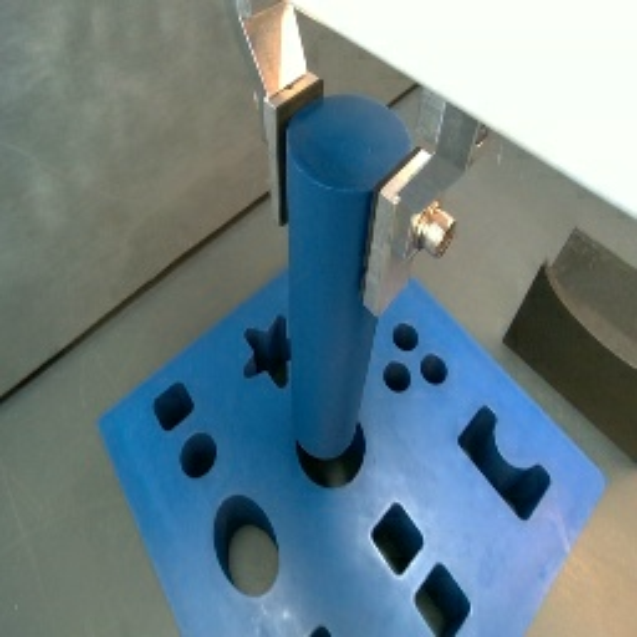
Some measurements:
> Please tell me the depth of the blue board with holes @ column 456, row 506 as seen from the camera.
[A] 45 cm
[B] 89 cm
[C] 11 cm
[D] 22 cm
[D] 22 cm
